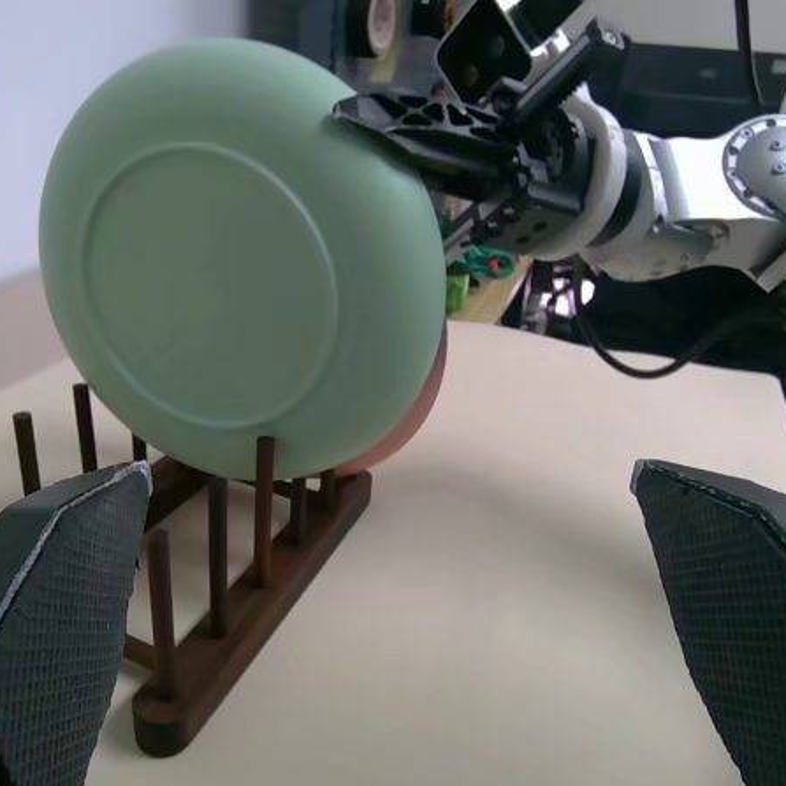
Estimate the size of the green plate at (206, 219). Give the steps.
Physical size ≈ 17.1 cm
Opposite edges: (105, 85), (374, 441)
Size in pixels = √((374 − 105)² + (441 − 85)²) = 446 px
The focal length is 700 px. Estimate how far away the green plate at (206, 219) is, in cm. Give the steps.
Depth = focal length × physical size / size in pixels = 700 × 17.1 / 446 = 26.8 cm
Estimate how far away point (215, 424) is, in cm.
29.6
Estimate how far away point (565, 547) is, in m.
0.36
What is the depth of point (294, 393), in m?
0.28
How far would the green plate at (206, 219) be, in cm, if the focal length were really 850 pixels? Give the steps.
Depth = focal length × physical size / size in pixels = 850 × 17.1 / 446 = 32.6 cm
